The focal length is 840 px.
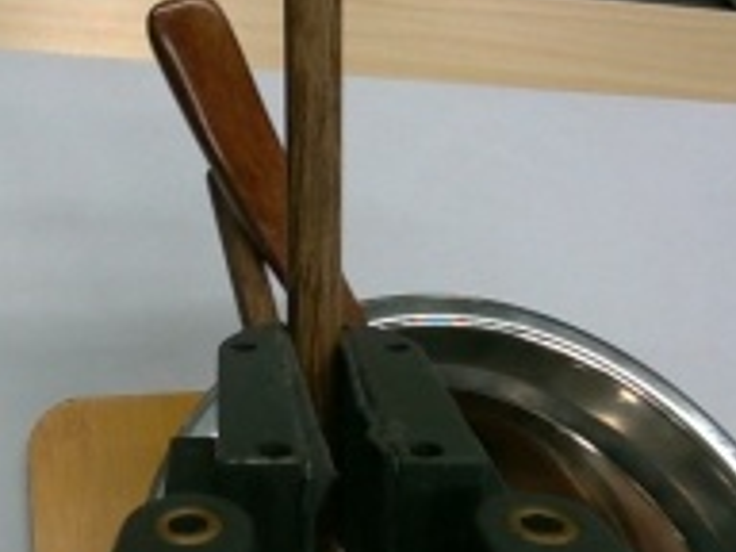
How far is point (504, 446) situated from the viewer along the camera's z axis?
190 mm

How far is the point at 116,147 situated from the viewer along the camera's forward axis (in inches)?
9.78

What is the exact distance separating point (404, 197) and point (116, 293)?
100 mm

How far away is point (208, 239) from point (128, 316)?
36 millimetres

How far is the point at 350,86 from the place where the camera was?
298mm

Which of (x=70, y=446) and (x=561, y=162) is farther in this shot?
(x=561, y=162)

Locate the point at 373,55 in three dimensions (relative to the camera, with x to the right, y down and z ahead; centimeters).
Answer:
(0.1, -8.8, 34.5)

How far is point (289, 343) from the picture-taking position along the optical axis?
11.2cm

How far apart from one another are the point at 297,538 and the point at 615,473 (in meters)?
0.13

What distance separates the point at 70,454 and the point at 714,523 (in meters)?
0.14

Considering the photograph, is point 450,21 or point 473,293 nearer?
point 473,293

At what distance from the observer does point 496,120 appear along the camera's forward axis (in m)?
0.31

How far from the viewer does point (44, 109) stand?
0.815 ft

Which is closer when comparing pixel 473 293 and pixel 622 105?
pixel 473 293

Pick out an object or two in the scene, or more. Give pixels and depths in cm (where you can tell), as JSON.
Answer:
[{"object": "wooden coaster", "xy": [93, 465], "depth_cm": 18.4}, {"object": "brown wooden spoon", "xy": [224, 90], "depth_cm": 16.1}, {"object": "steel bowl", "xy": [661, 450], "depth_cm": 18.8}, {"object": "long thin wooden stick", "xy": [312, 105]}]

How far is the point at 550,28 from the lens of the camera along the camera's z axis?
0.39 metres

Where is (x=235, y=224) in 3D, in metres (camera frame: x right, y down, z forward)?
(-0.027, -0.010, 0.167)

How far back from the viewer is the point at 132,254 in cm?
22.7
